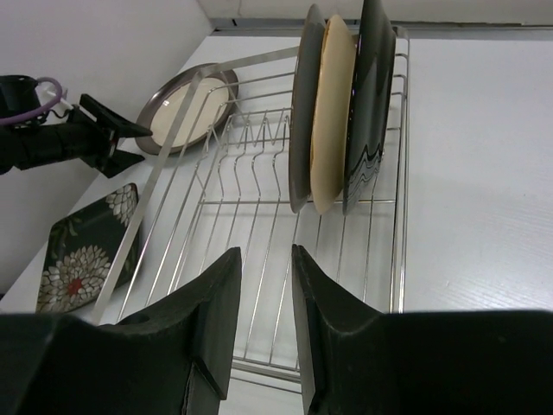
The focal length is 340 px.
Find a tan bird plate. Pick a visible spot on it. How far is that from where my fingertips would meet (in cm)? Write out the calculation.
Where the fingertips would meet: at (266, 254), depth: about 14.9 cm
Tan bird plate: at (339, 47), depth: about 28.9 cm
Forward = object depth - fingertip depth = 28.9 - 14.9 = 14.0 cm
Right of the fingertips: about 5.7 cm
Down from the fingertips: about -15.8 cm
Straight-line distance = sqrt(forward^2 + right^2 + down^2) = sqrt(14.0^2 + 5.7^2 + (-15.8)^2) = 21.9 cm
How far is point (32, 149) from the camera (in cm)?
44.2
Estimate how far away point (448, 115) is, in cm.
44.4
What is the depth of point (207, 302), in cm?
8.5
